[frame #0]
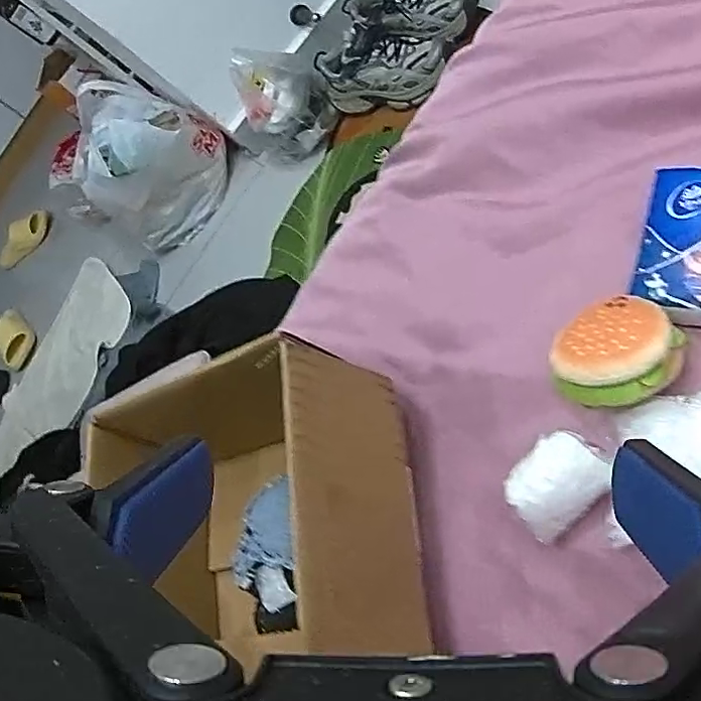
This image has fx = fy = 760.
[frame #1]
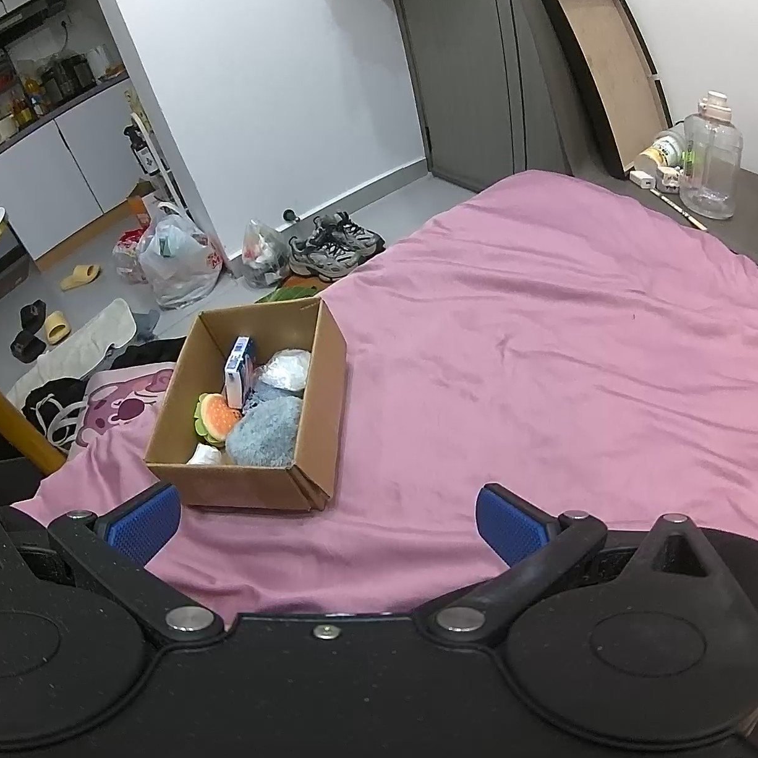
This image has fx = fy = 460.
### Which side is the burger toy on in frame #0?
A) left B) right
B)

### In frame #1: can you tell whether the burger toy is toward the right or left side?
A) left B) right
A)

